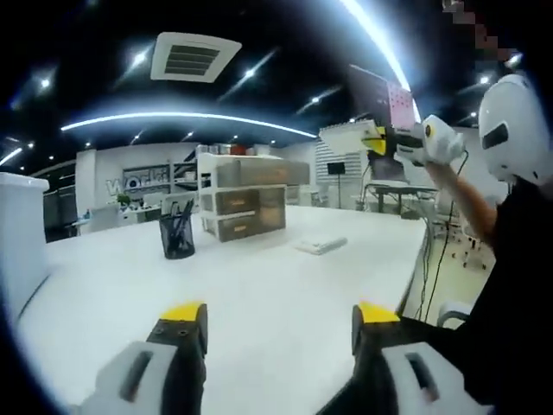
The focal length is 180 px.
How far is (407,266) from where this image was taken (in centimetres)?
26.5

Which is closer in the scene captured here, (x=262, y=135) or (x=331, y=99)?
(x=331, y=99)

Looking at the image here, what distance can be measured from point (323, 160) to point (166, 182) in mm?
4703

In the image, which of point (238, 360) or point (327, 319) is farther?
point (327, 319)

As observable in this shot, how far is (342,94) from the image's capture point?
2.94 m

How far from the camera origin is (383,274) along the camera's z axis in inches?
10.07

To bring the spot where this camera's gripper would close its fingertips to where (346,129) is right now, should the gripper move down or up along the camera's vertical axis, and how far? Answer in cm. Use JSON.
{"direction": "up", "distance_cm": 21.8}

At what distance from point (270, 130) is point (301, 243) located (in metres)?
5.42

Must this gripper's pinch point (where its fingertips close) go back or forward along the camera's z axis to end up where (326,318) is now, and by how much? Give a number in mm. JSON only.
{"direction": "forward", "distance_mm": 54}

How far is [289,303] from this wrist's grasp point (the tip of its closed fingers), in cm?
10.7

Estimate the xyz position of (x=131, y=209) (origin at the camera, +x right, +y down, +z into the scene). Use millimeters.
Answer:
(-2399, -156, 2230)

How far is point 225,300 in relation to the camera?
0.723ft

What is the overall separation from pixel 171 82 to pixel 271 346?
3.42 metres

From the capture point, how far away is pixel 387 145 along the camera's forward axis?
27.7 centimetres

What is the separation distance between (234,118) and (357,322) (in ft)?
14.31

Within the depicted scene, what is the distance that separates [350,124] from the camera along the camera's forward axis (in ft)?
0.94

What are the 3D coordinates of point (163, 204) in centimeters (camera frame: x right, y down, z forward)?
(-135.4, -17.2, 181.1)

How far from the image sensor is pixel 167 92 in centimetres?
216.4

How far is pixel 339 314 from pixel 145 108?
415.8 cm

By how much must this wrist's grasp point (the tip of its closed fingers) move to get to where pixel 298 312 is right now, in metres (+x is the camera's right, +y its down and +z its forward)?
(0.024, 0.059, 0.070)

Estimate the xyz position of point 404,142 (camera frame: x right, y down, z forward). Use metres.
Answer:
(0.236, -0.145, 0.262)

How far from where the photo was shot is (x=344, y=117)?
4024mm

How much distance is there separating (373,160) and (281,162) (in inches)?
29.81

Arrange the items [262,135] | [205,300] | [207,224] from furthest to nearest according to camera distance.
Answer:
[262,135] > [207,224] > [205,300]

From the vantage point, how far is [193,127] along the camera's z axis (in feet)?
13.20

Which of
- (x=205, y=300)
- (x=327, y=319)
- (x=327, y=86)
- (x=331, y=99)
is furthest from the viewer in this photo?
(x=331, y=99)

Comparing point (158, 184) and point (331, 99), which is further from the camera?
point (158, 184)
